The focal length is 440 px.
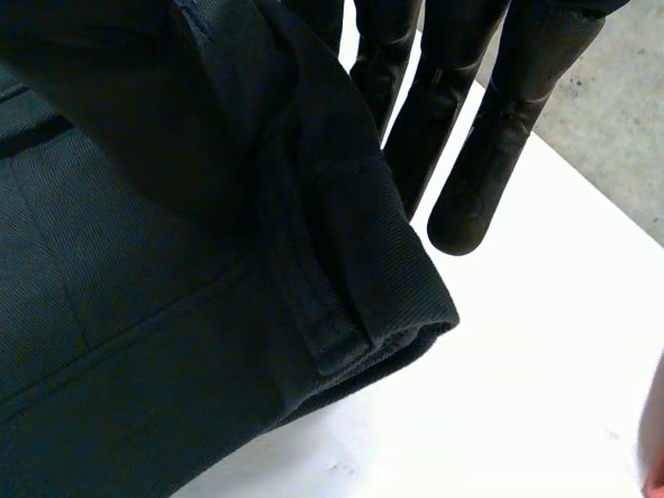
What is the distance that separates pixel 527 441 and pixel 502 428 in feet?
0.057

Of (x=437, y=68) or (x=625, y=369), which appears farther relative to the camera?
(x=625, y=369)

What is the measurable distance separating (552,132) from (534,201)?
203 millimetres

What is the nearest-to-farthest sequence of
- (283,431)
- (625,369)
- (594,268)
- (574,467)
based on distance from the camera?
(283,431) → (574,467) → (625,369) → (594,268)

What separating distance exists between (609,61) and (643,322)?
0.324 metres

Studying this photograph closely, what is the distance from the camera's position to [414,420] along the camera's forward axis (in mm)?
218

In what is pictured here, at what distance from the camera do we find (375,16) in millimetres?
117

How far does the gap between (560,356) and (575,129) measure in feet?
1.279

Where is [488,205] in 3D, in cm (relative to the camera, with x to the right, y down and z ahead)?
(4.1, -1.2, 11.7)

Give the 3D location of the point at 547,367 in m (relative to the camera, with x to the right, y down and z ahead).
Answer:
(0.141, 0.077, 0.293)

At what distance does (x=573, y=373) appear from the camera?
0.989 ft

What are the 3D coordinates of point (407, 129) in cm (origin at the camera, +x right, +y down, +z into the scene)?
(2.1, -3.4, 12.6)

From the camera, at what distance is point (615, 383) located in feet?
1.043

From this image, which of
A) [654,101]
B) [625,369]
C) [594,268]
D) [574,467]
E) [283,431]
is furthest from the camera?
[654,101]

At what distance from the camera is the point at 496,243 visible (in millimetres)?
359

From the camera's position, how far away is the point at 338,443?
192mm

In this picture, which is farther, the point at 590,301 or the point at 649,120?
the point at 649,120

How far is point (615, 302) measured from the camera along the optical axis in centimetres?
39.5

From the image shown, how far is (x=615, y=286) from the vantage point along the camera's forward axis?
1.370 feet

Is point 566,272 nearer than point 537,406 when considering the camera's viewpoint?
No

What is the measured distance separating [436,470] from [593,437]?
129 millimetres

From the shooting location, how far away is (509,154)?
116 mm

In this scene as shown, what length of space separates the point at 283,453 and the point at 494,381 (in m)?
0.141
